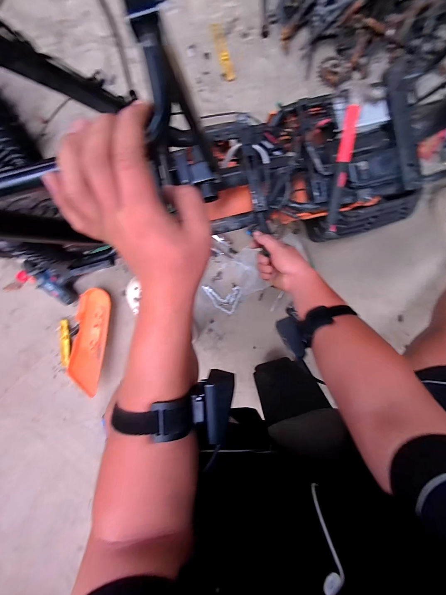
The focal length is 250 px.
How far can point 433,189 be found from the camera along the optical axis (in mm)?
767

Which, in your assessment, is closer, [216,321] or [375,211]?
[375,211]

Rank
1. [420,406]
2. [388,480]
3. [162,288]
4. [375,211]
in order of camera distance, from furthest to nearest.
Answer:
[375,211]
[420,406]
[388,480]
[162,288]

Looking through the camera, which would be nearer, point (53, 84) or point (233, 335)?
point (53, 84)

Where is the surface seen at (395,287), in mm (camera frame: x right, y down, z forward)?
(574, -32, 837)

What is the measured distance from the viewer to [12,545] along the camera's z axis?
0.930 m

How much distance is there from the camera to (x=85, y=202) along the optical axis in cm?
19.1

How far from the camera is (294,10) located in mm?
704

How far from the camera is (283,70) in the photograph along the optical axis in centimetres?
74.5

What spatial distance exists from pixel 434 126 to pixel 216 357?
2.516 feet

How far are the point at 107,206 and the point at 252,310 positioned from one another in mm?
676

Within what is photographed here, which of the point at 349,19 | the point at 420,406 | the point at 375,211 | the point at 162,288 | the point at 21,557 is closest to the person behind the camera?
the point at 162,288

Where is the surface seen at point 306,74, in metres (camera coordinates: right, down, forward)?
(0.246, -0.656, 0.738)

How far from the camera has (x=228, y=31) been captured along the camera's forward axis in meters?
0.740

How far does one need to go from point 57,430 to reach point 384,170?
1.217 m

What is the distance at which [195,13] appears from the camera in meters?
0.743

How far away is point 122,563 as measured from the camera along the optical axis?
0.198 meters

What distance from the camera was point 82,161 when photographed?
0.175 meters

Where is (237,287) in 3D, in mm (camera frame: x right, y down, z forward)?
(48, -32, 820)

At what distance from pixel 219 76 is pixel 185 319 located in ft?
2.846

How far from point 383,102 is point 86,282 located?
891mm

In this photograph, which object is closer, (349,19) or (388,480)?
(388,480)

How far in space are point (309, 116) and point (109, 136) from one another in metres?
0.473
